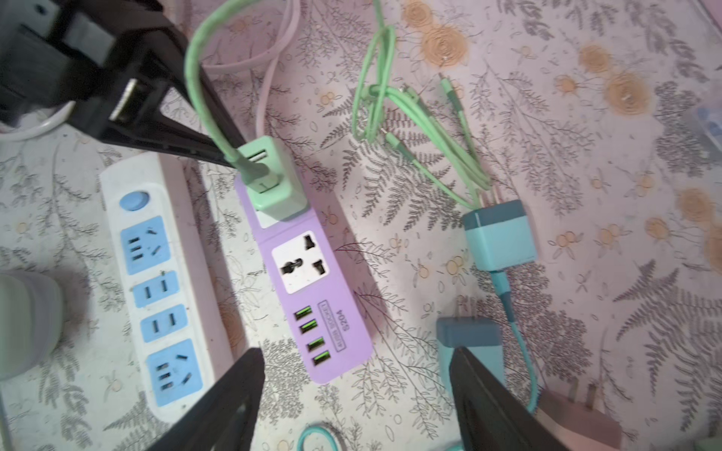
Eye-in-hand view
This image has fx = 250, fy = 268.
the green plug near 273,183 alignment move from the gripper axis (centimeters; positive means right and down) ... (-4.5, -4.0)
required lateral move for the purple power strip near 312,297 ... left
nearest to tool tip (the white power strip near 152,281 vs the blue plugs near 500,238) ... blue plugs
